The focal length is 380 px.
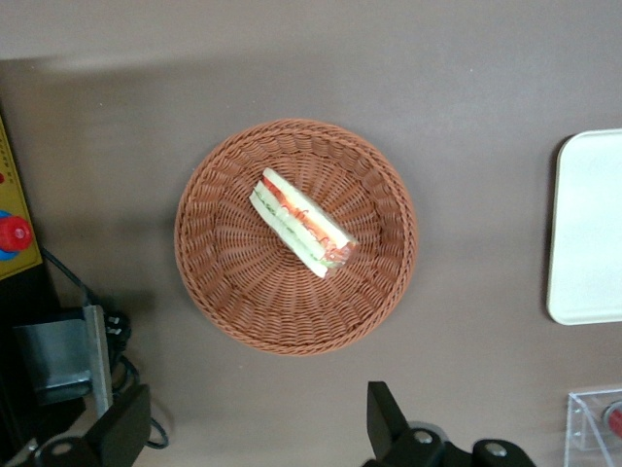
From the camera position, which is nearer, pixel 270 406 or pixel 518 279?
pixel 518 279

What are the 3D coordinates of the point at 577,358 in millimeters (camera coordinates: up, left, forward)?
(-178, -392, 556)

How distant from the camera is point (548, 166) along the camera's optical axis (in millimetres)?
491

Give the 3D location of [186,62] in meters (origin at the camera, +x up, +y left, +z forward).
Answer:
(0.214, 0.156, 0.458)

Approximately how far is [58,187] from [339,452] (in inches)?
22.04

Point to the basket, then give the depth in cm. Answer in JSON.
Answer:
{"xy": [224, 293], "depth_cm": 49.9}

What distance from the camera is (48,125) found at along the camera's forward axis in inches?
18.64

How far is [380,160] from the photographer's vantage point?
43.0cm

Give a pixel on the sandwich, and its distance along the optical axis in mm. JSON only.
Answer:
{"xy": [302, 236], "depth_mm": 397}

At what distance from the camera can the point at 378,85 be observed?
46.6 centimetres

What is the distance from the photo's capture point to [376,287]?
49.3 centimetres

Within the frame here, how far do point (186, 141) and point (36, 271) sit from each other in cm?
26.4

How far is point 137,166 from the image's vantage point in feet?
1.593

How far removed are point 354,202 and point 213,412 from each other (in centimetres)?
38.1

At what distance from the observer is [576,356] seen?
0.555 meters

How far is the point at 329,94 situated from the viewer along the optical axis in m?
0.468

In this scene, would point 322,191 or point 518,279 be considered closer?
point 322,191

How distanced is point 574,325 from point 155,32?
0.686 m

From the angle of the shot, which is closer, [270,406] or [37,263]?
[37,263]
